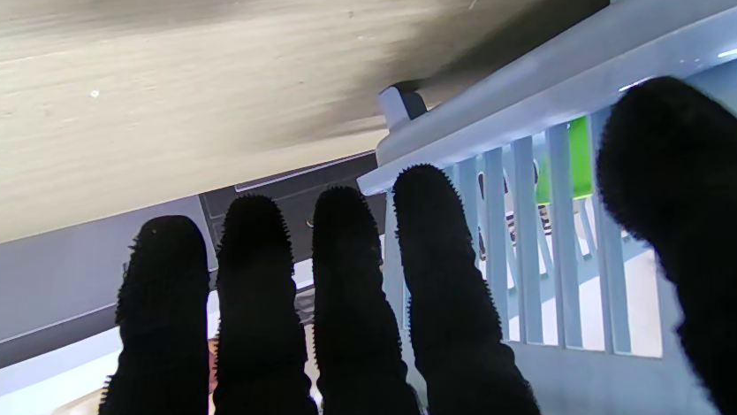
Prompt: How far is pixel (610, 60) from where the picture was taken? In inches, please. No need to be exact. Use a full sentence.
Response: From the viewpoint of this photo, pixel (610, 60) is 7 inches away.

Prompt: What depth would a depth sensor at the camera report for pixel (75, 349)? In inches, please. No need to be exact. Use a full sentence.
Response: The camera is separated from pixel (75, 349) by 19 inches.

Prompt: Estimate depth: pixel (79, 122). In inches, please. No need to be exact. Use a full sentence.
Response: The camera sees pixel (79, 122) at a depth of 9 inches.

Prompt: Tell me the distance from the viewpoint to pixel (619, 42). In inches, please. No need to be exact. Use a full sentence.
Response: The z-distance from the camera to pixel (619, 42) is 7 inches.

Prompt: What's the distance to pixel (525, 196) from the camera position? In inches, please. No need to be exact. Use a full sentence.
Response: Seen from the camera, pixel (525, 196) lies at a depth of 9 inches.

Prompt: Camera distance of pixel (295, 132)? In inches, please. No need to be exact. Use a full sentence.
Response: The camera is separated from pixel (295, 132) by 15 inches.

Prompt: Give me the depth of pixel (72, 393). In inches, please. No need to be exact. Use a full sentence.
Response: Seen from the camera, pixel (72, 393) lies at a depth of 19 inches.

